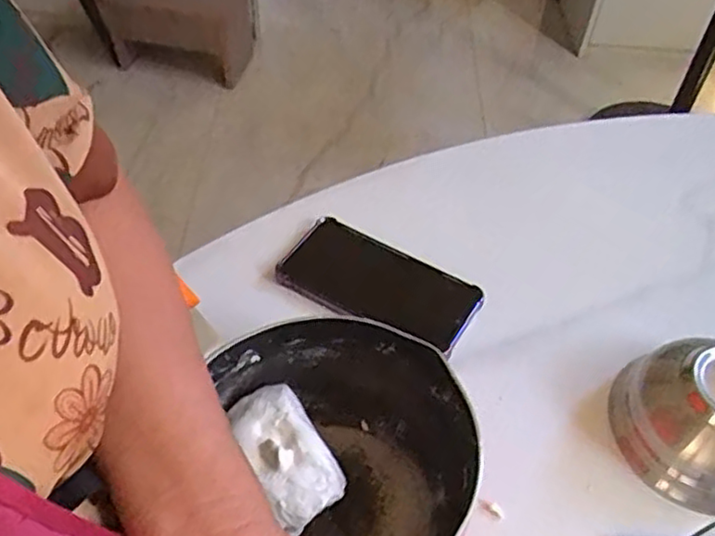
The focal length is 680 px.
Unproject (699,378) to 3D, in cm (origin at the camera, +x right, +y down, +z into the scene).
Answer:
(22.9, 7.4, 44.3)

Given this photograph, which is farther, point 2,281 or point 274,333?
point 274,333

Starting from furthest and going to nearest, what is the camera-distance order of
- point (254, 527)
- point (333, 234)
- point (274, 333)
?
point (333, 234)
point (274, 333)
point (254, 527)

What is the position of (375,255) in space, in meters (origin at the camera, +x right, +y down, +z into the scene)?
(0.015, -0.010, 0.578)

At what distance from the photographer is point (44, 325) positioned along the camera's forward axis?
0.20m

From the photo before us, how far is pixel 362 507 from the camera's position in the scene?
17.28 inches

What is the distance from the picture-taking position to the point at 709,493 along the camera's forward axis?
432 mm

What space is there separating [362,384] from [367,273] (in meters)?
0.12

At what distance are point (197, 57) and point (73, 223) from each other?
6.667 feet

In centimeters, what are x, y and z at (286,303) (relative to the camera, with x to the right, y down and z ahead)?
(-5.8, 2.9, 55.3)

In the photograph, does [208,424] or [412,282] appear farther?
[412,282]

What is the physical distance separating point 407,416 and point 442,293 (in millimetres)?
125

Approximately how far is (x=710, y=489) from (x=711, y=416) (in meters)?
0.05

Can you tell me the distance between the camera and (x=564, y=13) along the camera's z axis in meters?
2.66

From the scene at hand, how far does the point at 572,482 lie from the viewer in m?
0.46

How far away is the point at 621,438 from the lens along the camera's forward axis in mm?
476

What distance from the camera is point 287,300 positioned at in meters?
0.55

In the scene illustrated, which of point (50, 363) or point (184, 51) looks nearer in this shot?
point (50, 363)

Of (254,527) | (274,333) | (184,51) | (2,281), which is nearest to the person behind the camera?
(2,281)

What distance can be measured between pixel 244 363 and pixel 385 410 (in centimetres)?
10.5

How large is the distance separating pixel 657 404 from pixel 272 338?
0.27 m

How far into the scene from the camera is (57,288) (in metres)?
0.21

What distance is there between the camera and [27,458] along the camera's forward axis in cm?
20.2
